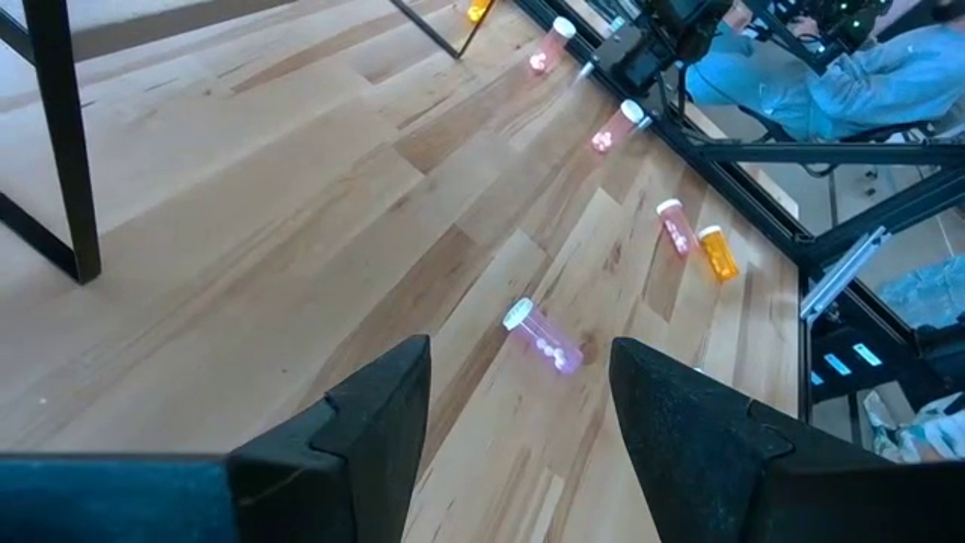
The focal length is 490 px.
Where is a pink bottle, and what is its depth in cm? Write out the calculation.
Position in the image: (523, 322)
Edge pixels: (512, 308), (575, 371)
Size in the image = sqrt((575 - 512)^2 + (371 - 308)^2) = 89 px
Actual size ≈ 7.0 cm
Distance = focal length * actual size / size in the image = 490 * 7.0 / 89 = 38.5 cm
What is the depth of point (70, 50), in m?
0.147
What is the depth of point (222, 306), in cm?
27.8
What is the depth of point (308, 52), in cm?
40.8
